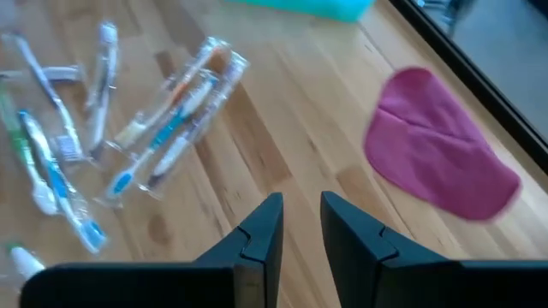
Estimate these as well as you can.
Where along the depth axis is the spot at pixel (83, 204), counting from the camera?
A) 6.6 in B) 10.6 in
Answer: B)
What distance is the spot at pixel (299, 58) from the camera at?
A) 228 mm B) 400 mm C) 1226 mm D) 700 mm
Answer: B)
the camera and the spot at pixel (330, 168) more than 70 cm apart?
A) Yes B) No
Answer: B)
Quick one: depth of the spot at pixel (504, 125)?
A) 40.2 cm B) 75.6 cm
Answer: A)
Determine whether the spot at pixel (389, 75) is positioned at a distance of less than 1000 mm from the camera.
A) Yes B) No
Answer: A)
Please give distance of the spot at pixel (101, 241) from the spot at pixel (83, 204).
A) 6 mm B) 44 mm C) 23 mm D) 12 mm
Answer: B)
